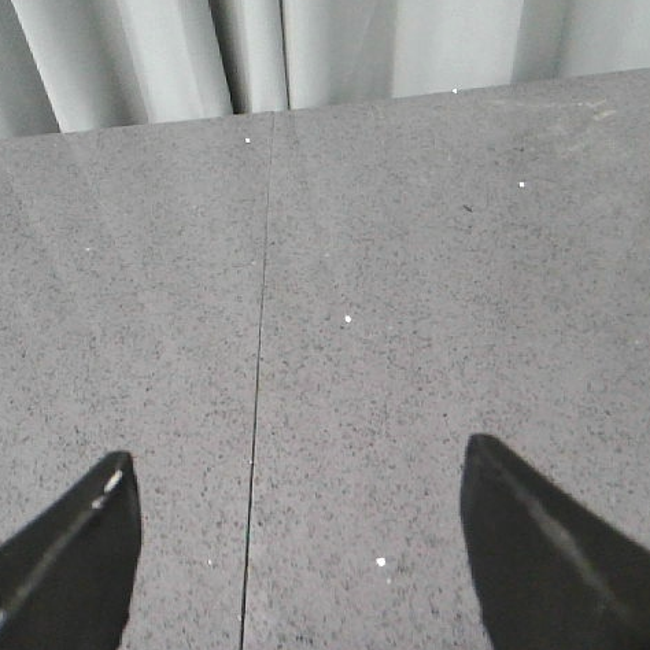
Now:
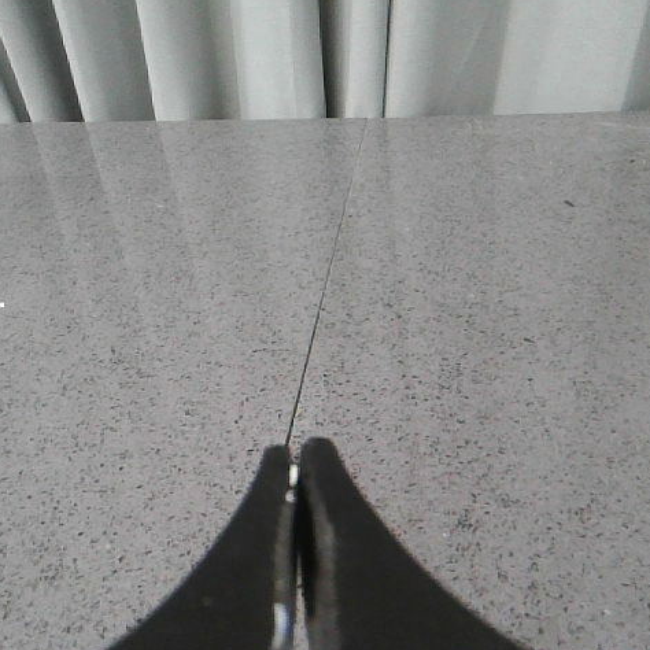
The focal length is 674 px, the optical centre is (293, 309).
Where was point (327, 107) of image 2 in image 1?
[232, 101]
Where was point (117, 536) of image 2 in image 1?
hidden
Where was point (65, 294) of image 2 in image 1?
[17, 369]
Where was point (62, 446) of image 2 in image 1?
hidden
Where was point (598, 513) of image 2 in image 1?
hidden
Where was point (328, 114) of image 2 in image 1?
[235, 109]
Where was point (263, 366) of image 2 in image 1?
[217, 430]
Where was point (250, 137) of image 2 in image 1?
[162, 148]
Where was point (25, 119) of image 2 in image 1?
out of view
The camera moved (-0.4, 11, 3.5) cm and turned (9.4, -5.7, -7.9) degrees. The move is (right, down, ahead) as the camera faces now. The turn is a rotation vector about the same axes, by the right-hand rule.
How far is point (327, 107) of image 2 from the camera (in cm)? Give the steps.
Match in image 1: (232, 101)
Lens distortion: small
With the camera's turn undone = (232, 101) rotated by (-9.4, 5.7, 7.9) degrees = (321, 216)
Disparity in y = 216 - 107 = 109 px
Pixels from centre = 216 - 309 = -93 px
Depth = (focal length * move down - pixels from centre * move ahead) / disparity = (674 * 11 - (-93) * 3.5) / 109 = (7414 - (-325.5)) / 109 = 7739.5 / 109 = 71.0 cm
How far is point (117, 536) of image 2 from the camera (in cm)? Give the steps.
Match in image 1: hidden, so can't triangulate
Estimated depth ≈ 29.6 cm
